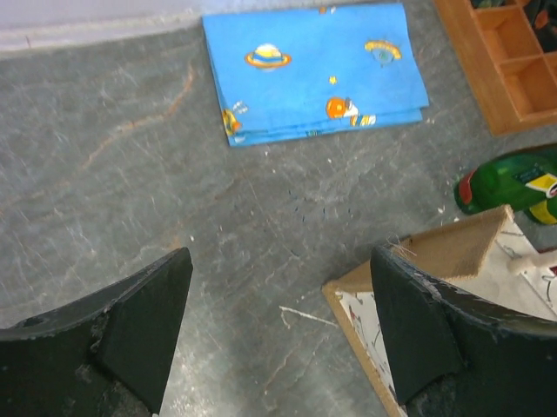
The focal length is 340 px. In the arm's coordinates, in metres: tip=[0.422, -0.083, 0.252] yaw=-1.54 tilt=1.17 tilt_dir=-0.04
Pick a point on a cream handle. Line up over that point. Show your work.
Cream handle: at (528, 262)
Going straight down, the gripper lands at: (244, 285)
Offset right in the image ≈ 0.217 m
Offset up in the image ≈ 0.009 m
Image right, in the arm's axes = (cos(yaw), sin(yaw)) = (cos(-1.54), sin(-1.54)) = (0.031, -1.000)
Image up, in the arm's axes = (-sin(yaw), cos(yaw)) = (1.000, 0.031)
Move = offset right · image right + offset up · image up = 0.217 · (0.031, -1.000) + 0.009 · (1.000, 0.031) = (0.016, -0.217) m
Goal = tip + move = (0.422, -0.083) + (0.016, -0.217) = (0.438, -0.300) m
Length of the move = √(0.016² + (-0.217)²) = 0.218 m
Lined up already (within 0.02 m)? 0.218 ≥ 0.02, so no
